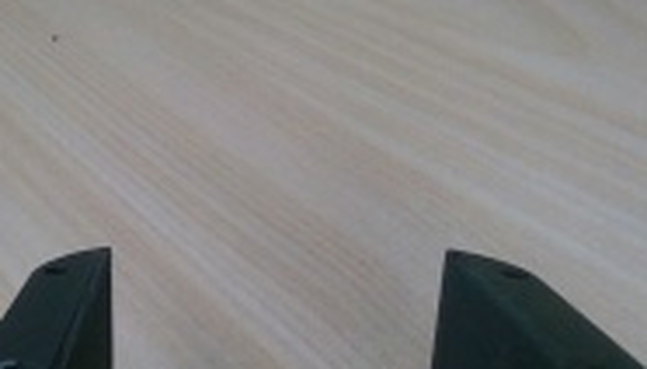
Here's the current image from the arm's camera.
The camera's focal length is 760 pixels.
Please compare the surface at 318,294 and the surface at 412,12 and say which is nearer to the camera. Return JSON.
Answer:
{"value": "surface at 318,294"}
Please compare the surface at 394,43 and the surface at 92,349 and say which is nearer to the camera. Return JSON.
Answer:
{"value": "surface at 92,349"}
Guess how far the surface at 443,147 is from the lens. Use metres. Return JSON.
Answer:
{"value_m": 0.176}
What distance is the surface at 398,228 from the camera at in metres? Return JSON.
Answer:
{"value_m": 0.165}
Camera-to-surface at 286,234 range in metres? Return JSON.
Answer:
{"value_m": 0.165}
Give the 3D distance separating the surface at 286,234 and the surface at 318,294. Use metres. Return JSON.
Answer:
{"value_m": 0.016}
